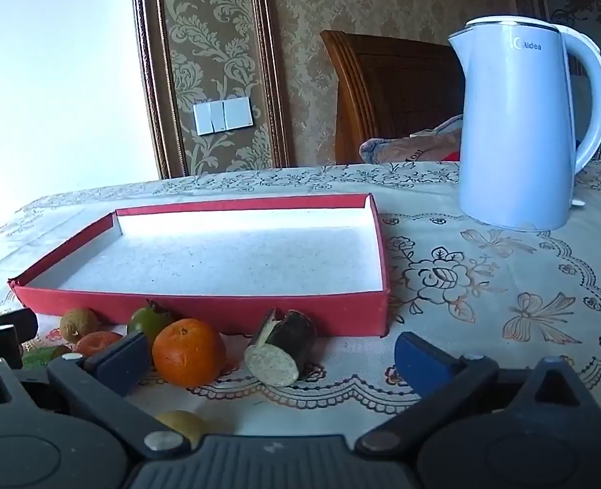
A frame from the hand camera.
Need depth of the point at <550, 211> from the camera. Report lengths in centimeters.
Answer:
34.4 centimeters
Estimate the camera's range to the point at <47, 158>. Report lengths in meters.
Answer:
0.816 meters
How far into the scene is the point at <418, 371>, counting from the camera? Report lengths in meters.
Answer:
0.110 meters
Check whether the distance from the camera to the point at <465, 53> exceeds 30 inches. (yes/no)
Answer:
no
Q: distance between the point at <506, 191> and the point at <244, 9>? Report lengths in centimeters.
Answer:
95.6 centimeters
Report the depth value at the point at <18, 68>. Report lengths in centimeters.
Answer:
69.1 centimeters
